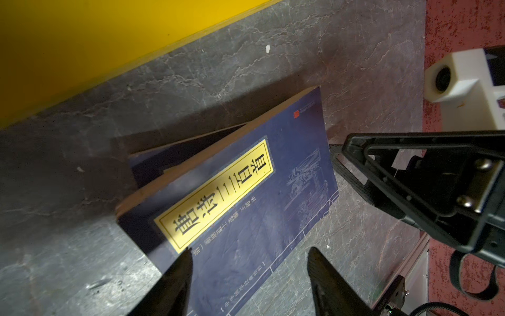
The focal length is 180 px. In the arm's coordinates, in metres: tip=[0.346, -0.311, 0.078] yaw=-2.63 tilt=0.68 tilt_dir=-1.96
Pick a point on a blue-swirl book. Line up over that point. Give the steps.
Blue-swirl book: pixel (235, 204)
Spot straight below the gripper: (219, 230)
Offset right in the image ≈ 0.012 m
Offset up in the image ≈ 0.016 m
Image right, in the arm's axes = (cos(yaw), sin(yaw)) = (cos(-2.63), sin(-2.63)) = (-0.872, -0.490)
Image up, in the arm's axes = (-sin(yaw), cos(yaw)) = (0.490, -0.872)
Move = offset right * image right + offset up * image up = 0.012 * (-0.872, -0.490) + 0.016 * (0.490, -0.872) = (-0.003, -0.020) m
Goal = tip + move = (0.346, -0.311) + (-0.003, -0.020) = (0.343, -0.331) m
Length of the move = sqrt((-0.003)^2 + (-0.020)^2) = 0.02022 m
Lined up already (within 0.02 m)? 0.02022 >= 0.02, so no
